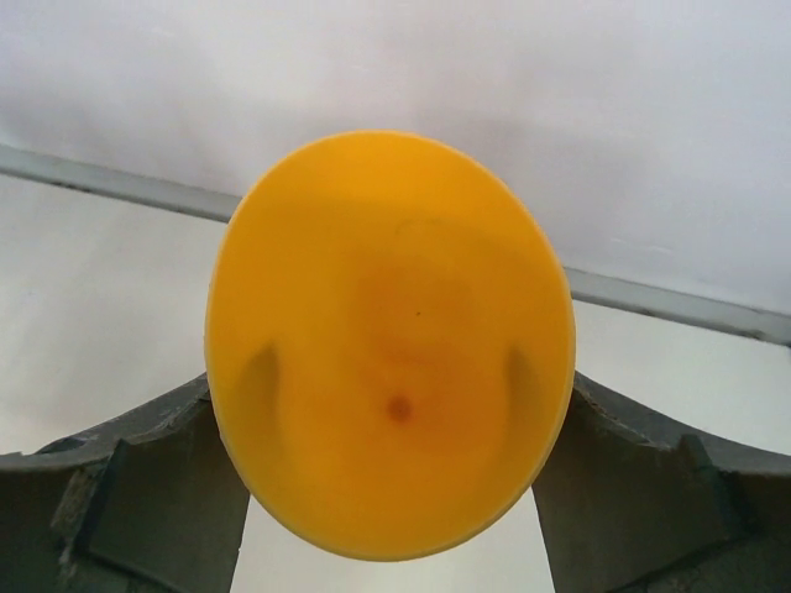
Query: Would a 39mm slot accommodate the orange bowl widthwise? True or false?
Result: False
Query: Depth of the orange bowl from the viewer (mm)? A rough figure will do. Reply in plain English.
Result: About 142mm from the camera.
